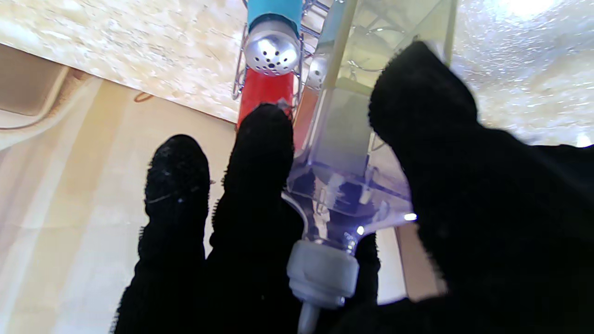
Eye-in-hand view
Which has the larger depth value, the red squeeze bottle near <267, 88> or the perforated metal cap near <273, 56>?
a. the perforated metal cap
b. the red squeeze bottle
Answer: b
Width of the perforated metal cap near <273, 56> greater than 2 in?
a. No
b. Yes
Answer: a
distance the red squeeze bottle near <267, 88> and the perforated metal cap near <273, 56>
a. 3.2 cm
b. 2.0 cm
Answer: a
